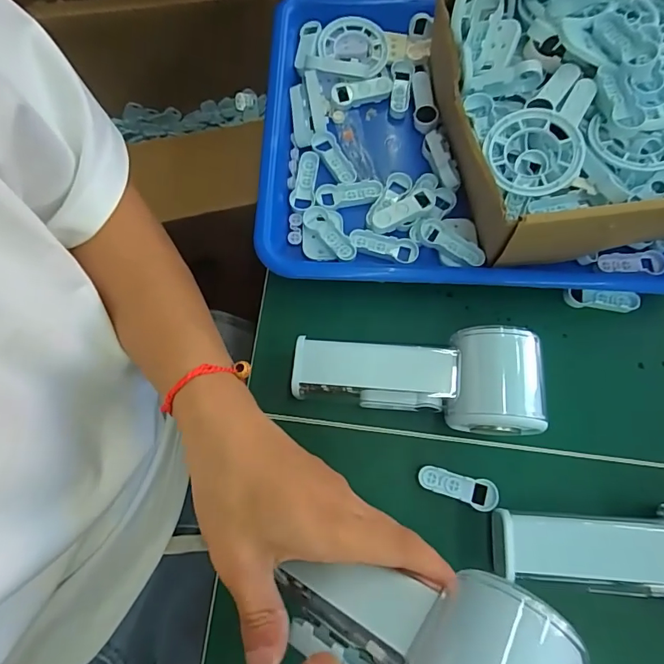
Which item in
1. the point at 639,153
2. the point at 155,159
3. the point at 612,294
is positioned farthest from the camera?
the point at 155,159

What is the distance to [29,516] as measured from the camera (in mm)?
226

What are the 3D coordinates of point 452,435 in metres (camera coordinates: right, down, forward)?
(0.080, 0.069, 0.302)

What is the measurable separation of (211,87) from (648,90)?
2.303 feet

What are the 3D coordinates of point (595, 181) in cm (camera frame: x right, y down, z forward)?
(16.0, -9.1, 27.5)

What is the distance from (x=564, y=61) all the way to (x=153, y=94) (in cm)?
70.5

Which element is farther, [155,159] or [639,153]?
[155,159]

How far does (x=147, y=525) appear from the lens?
0.321 m

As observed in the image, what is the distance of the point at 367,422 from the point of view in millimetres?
302

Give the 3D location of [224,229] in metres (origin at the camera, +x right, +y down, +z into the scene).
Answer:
(-0.142, -0.136, 0.601)

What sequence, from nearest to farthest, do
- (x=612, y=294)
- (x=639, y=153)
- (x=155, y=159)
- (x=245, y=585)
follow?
(x=245, y=585) < (x=639, y=153) < (x=612, y=294) < (x=155, y=159)

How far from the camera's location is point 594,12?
0.948 ft

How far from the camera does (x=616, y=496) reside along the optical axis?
292 millimetres

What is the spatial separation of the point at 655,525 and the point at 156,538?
0.321 metres

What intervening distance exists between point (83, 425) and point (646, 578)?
324 millimetres

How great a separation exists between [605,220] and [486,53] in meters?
0.136

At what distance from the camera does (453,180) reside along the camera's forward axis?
33.4cm

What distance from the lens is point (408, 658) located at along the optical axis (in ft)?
0.580

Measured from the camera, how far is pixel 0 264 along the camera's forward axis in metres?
0.202

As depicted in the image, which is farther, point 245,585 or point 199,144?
point 199,144

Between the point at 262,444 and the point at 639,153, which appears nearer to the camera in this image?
the point at 262,444

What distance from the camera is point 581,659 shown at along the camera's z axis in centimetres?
16.6

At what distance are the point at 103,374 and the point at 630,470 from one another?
339 millimetres
